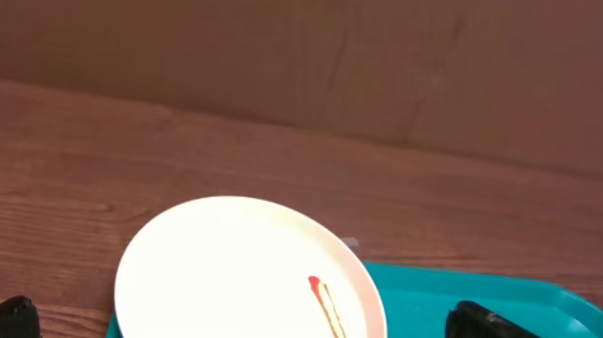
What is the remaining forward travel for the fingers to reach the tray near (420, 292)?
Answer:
Approx. 20.8 cm
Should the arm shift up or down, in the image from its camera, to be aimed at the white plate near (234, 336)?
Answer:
Down
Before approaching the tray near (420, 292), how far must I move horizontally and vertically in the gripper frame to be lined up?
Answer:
Right 15.3 cm, down 18.1 cm
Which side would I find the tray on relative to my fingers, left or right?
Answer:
Right
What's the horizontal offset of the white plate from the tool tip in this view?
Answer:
Left 0.6 cm
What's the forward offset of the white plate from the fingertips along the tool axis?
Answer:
Approx. 13.2 cm
